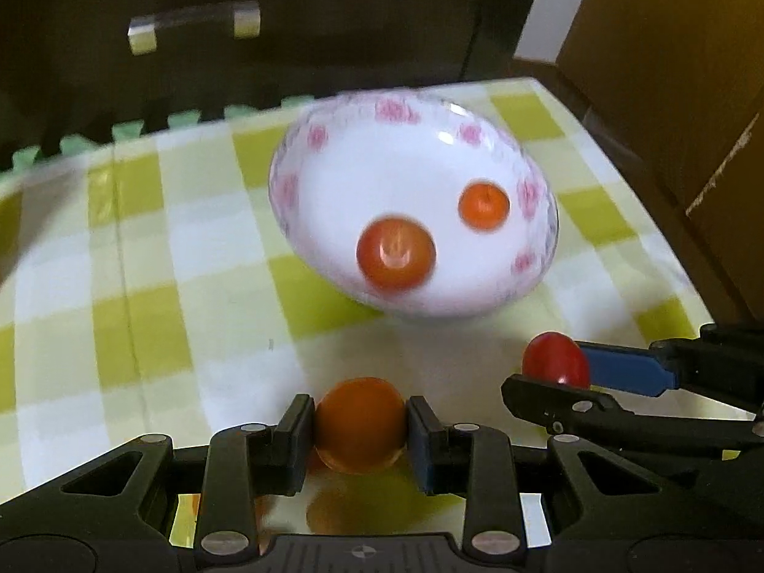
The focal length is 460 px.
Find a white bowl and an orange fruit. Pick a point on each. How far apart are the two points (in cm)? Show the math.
White bowl: pixel (365, 156), depth ≈ 30.8 cm
Orange fruit: pixel (358, 422), depth ≈ 13.7 cm
Difference across the image ≈ 13.7 cm
Depth difference = 30.8 - 13.7 = 17.1 cm
Total distance = √(difference across the image² + depth difference²) = √(13.7² + 17.1²) = 21.9 cm
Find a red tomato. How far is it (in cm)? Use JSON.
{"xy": [553, 358], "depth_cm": 17.4}
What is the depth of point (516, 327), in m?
0.27
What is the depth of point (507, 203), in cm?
28.1
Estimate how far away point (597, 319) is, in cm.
28.1
